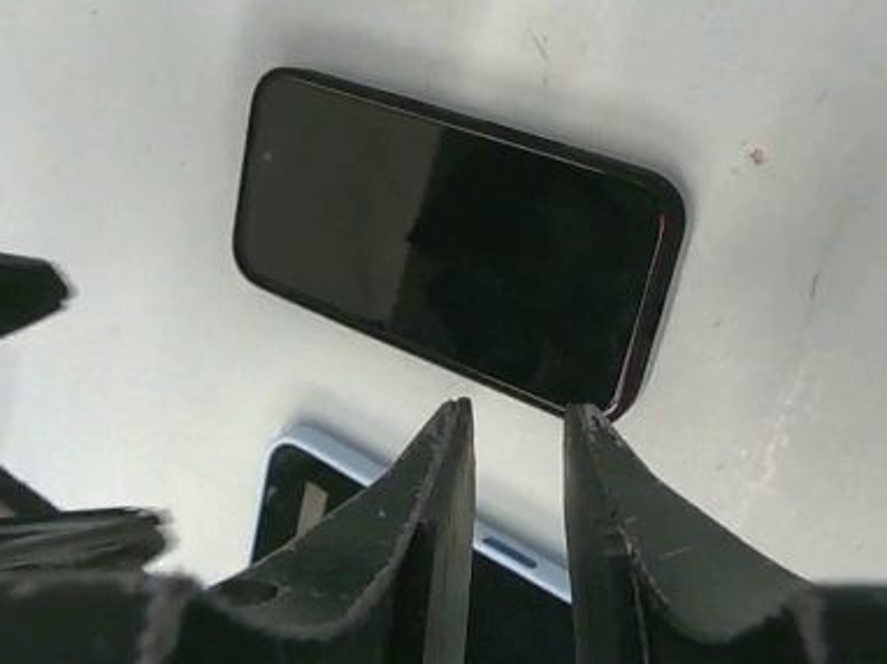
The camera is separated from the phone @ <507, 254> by 26.7 centimeters.
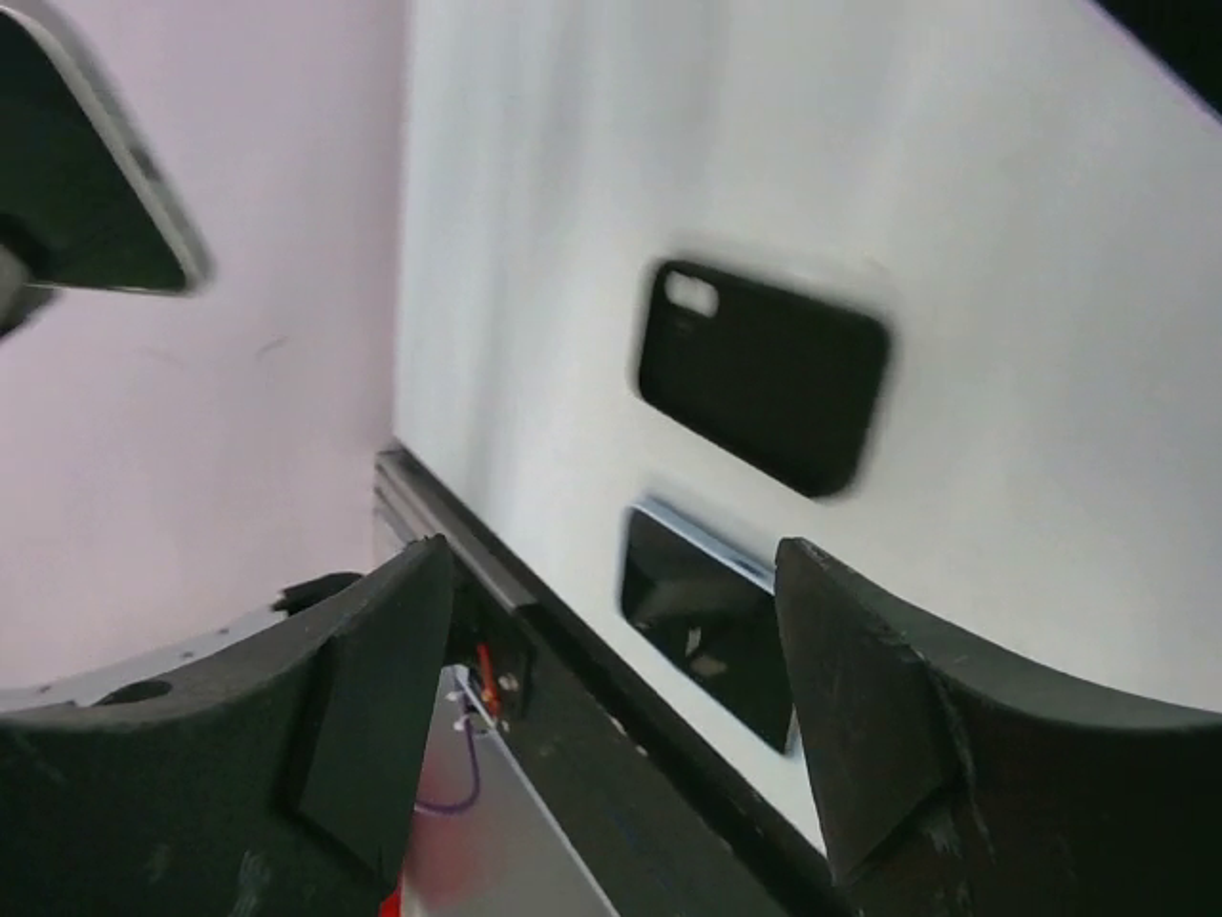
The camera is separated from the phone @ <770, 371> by 31.9 centimeters.
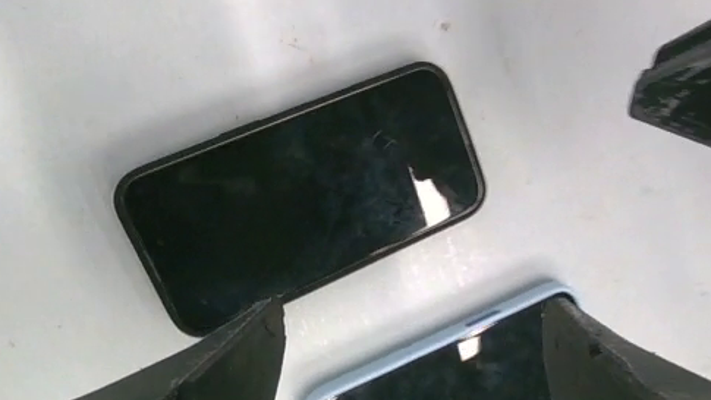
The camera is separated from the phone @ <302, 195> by 24.8 centimeters.
